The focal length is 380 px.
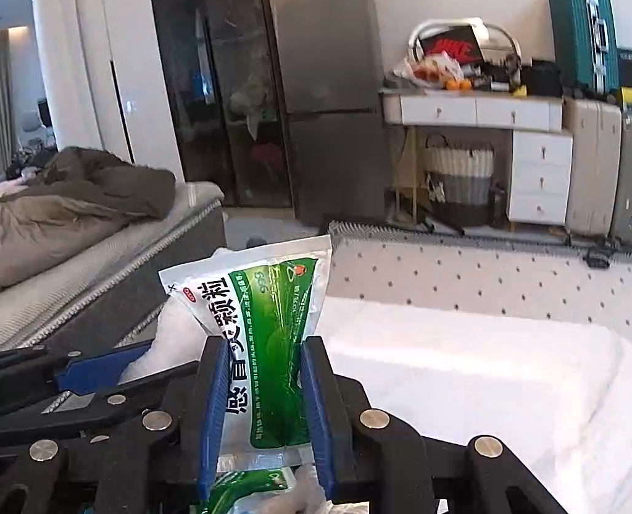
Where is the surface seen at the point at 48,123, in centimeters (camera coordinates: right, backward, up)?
(-222.1, -247.2, 115.4)

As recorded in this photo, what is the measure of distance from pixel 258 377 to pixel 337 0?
1.879m

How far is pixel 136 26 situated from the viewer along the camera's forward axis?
197.0 centimetres

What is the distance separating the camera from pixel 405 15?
1817 mm

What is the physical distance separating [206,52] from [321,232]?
49.85 inches

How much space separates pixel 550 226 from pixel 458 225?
0.531m

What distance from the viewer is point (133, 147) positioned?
95.44 inches

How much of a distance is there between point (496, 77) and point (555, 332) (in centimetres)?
169.6

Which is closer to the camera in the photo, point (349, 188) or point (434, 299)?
point (434, 299)

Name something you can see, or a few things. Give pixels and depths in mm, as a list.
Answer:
- green-and-white sachet [268, 316]: 103 mm

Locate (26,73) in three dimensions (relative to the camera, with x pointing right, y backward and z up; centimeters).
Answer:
(-283.6, -264.5, 188.4)

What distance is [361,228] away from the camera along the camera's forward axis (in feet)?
6.639

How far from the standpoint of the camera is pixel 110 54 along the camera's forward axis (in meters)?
2.114

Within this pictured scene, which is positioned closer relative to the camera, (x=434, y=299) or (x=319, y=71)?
(x=434, y=299)

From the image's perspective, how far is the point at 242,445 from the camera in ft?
0.362

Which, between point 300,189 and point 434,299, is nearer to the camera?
point 434,299

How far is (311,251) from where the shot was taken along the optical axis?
0.108 meters

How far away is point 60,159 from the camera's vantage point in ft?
3.784
